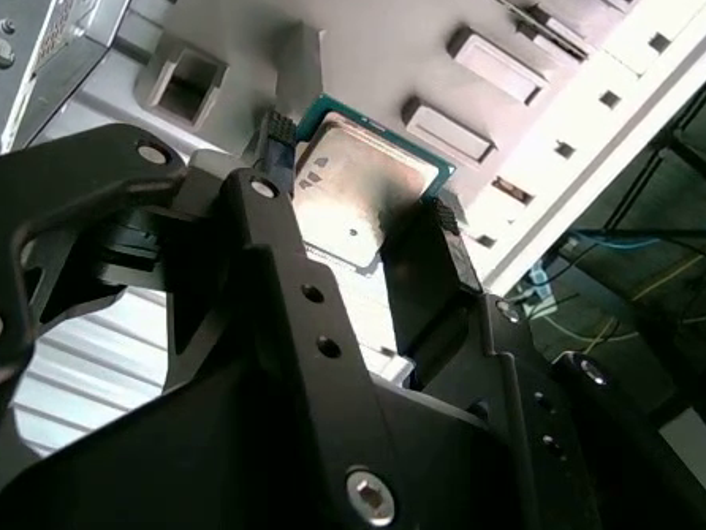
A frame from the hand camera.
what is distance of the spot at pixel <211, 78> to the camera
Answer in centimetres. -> The depth is 34.1cm.
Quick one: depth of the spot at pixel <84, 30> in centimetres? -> Looks like 31.6cm.
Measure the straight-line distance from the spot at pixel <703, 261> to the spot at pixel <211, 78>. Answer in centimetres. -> Straight line: 150.6cm.
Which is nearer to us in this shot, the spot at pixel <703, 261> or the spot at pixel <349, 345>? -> It looks like the spot at pixel <349, 345> is nearer.
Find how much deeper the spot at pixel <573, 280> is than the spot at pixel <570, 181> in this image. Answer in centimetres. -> 107.7cm farther.
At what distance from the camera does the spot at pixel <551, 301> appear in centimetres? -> Roughly 154.3cm.
